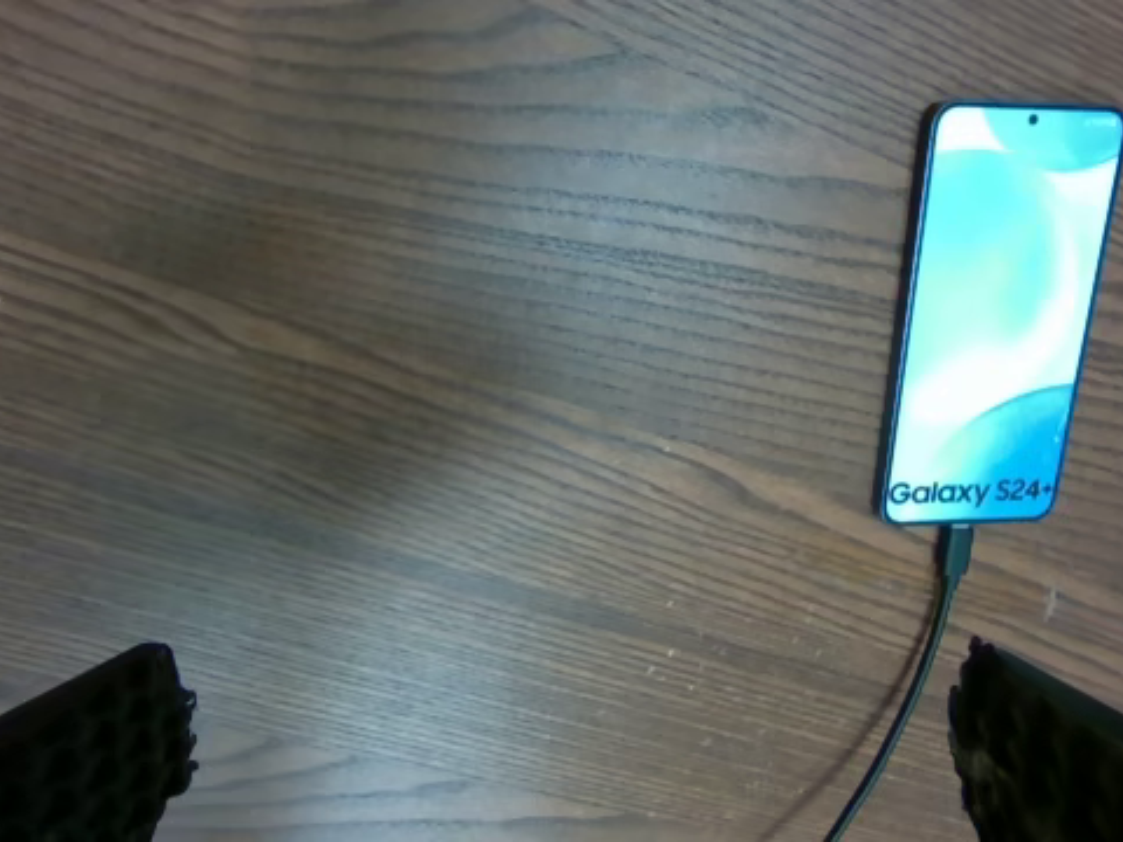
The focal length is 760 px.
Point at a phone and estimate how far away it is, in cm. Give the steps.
Location: (1021, 164)
Opposite edges: (970, 521), (1029, 107)
Size in the image = √((1029 - 970)² + (521 - 107)²) = 418 px
Physical size ≈ 15.6 cm
Distance from the camera = focal length · physical size / size in the image = 760 · 15.6 / 418 = 28.4 cm
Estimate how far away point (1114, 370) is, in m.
0.305
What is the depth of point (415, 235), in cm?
25.7
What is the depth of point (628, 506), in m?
0.292
